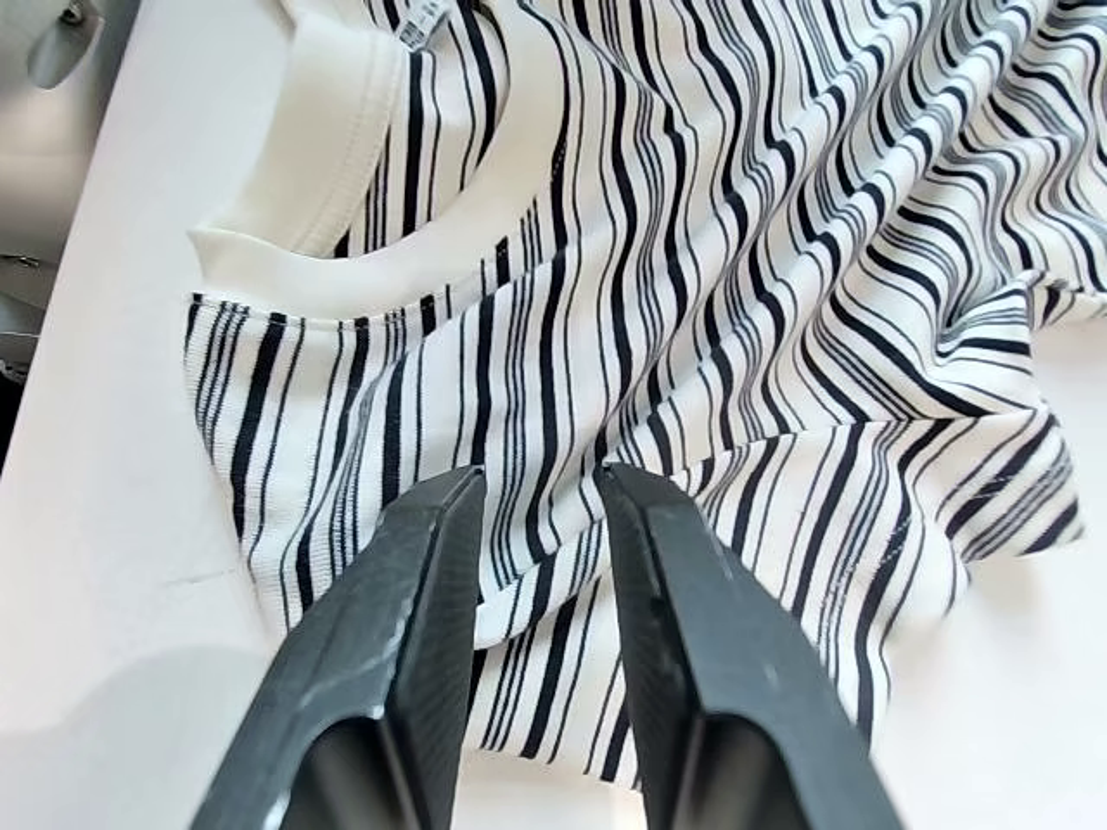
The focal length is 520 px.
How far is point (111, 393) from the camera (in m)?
0.134
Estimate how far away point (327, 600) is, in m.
0.064
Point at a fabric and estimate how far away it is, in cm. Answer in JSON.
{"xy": [751, 255], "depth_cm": 16.2}
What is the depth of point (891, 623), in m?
0.144
